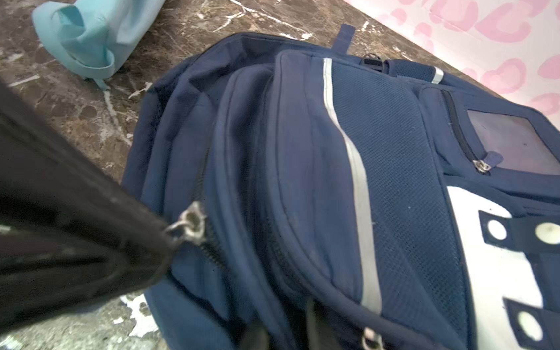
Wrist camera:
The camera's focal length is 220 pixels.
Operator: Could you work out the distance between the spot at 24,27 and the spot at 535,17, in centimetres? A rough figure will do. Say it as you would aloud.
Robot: Seventy centimetres.
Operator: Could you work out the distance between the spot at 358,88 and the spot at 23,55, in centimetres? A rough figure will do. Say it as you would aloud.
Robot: Thirty-seven centimetres.
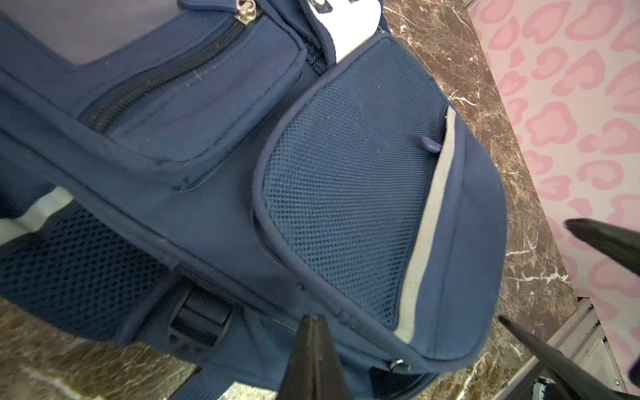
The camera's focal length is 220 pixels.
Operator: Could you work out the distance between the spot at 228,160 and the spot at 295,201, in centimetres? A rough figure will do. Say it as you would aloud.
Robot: Four centimetres.
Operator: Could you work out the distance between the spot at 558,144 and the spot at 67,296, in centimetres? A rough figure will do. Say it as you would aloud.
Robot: Seventy-nine centimetres.
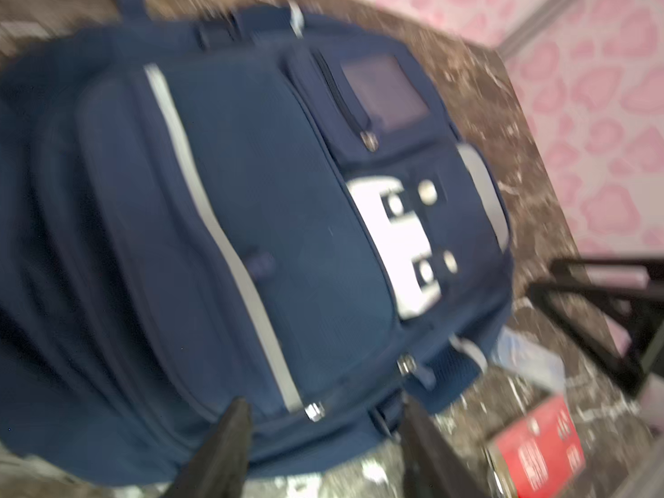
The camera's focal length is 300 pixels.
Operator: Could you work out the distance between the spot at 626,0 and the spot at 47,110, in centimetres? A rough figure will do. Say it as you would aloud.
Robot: Eighty-two centimetres.
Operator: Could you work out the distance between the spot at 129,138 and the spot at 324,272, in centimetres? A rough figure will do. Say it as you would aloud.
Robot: Fifteen centimetres.
